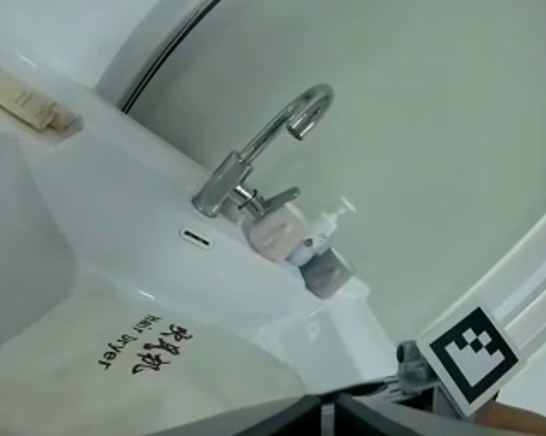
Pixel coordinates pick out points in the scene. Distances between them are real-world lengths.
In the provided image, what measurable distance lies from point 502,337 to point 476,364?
0.030 metres

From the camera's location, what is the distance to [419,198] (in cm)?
77.2

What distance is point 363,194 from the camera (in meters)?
0.723

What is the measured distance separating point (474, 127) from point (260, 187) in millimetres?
711

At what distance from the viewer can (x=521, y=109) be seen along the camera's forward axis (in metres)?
0.679

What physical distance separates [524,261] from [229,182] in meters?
1.515

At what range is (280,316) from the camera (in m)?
0.499

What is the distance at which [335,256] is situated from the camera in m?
0.518

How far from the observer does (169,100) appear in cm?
53.8

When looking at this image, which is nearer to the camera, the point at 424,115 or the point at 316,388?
the point at 316,388

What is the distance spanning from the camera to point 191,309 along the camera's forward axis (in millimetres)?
425

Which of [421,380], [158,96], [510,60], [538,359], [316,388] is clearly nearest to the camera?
[421,380]

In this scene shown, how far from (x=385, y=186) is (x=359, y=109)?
0.239 metres

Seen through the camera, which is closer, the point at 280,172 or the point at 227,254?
the point at 227,254

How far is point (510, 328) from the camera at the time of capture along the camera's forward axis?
1.421 meters

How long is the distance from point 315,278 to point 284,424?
18.17 inches

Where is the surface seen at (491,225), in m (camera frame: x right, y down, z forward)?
(0.966, -0.007, 0.918)

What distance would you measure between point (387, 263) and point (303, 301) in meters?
0.506

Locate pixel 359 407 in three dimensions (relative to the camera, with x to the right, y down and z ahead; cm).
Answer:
(3.0, 6.9, 7.4)

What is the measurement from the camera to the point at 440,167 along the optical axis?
73.4cm

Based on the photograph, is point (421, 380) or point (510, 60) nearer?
point (421, 380)

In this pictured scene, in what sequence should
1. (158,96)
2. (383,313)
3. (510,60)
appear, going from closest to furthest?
(158,96) < (510,60) < (383,313)

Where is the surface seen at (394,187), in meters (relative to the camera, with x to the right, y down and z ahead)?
(0.358, -0.101, 0.734)
